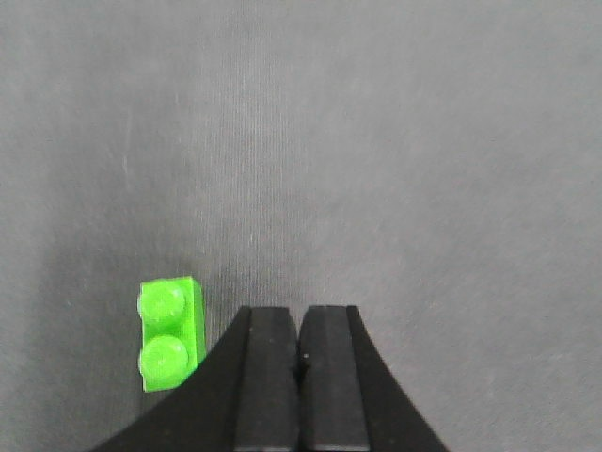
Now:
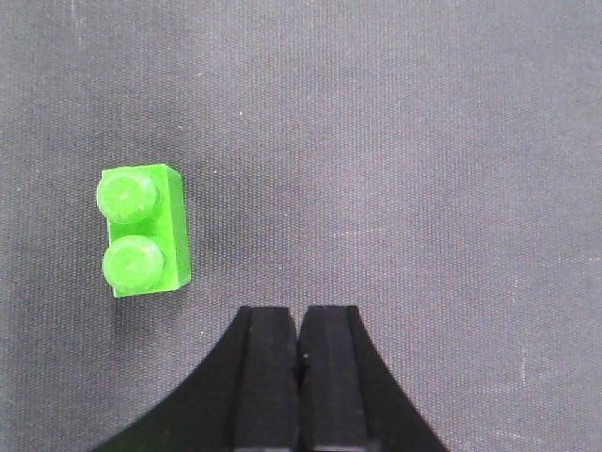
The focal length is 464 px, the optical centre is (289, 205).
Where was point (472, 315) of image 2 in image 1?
[455, 410]
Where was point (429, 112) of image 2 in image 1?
[402, 234]
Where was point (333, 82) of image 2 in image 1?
[324, 212]
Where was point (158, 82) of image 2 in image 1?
[187, 215]
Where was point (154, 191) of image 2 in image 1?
[183, 299]
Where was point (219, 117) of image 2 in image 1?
[234, 241]
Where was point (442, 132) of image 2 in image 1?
[414, 250]
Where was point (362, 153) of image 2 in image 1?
[350, 267]
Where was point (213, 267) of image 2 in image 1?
hidden
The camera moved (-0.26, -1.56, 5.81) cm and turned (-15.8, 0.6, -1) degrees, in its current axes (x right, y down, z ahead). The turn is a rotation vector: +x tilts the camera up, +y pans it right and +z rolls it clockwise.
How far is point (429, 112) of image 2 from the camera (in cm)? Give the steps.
Match in image 1: (402, 234)
Lens distortion: small
With the camera's turn undone = (402, 234) rotated by (15.8, -0.6, 1) degrees = (400, 107)
Disparity in x = 400 - 429 = -29 px
Pixels from centre = 400 - 289 = 111 px
Depth = (focal length * move right - pixels from centre * move ahead) / disparity = (464 * (-0.26) - 111 * 5.81) / (-29) = (-120.64 - 644.91) / (-29) = -765.55 / (-29) = 26.4 cm
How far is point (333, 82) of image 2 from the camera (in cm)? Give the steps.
Match in image 1: (324, 212)
Lens distortion: small
With the camera's turn undone = (324, 212) rotated by (15.8, -0.6, 1) degrees = (321, 82)
Disparity in x = 321 - 333 = -12 px
Pixels from centre = 321 - 289 = 32 px
Depth = (focal length * move right - pixels from centre * move ahead) / disparity = (464 * (-0.26) - 32 * 5.81) / (-12) = (-120.64 - 185.92) / (-12) = -306.56 / (-12) = 25.5 cm
